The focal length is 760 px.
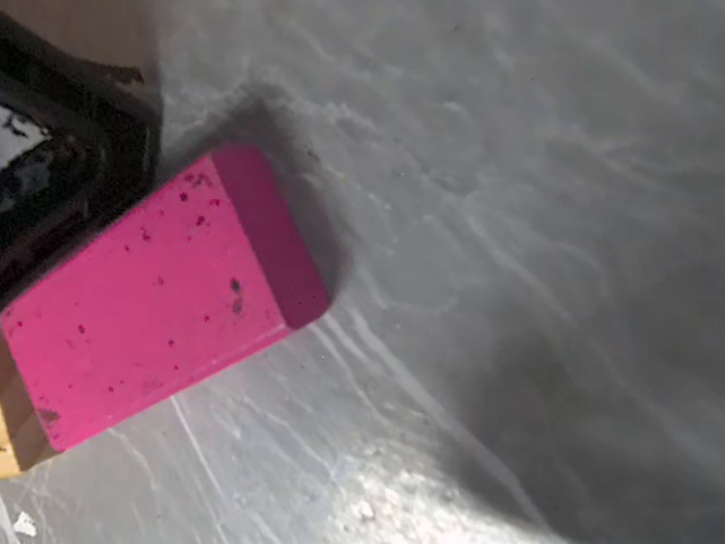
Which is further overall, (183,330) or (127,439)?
(127,439)

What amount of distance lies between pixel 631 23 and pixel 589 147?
0.58 inches

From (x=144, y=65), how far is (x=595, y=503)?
0.098 m

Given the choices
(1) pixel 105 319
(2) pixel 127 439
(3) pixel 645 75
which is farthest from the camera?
(2) pixel 127 439

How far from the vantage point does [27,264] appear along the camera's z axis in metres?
0.110

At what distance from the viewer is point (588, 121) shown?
0.105 m

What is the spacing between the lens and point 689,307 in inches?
4.09

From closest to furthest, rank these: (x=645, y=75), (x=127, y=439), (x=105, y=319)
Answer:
(x=645, y=75)
(x=105, y=319)
(x=127, y=439)

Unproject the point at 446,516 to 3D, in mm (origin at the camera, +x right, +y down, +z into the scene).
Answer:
(12, 36, 122)

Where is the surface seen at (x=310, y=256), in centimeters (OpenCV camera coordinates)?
(-1.0, -0.2, 12.5)

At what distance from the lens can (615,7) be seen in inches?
4.00

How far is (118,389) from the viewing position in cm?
12.7

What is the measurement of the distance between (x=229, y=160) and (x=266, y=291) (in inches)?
0.78

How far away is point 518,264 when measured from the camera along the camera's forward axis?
11.2 cm

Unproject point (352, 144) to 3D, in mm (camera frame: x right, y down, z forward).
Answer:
(-3, -18, 119)

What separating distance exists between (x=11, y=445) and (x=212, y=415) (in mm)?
43

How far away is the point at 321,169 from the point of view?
122mm

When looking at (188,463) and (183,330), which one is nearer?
(183,330)

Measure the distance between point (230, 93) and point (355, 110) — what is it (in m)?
0.023

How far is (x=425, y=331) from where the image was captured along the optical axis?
11.9 cm

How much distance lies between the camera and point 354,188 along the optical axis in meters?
0.120

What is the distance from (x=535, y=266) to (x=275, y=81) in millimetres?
48
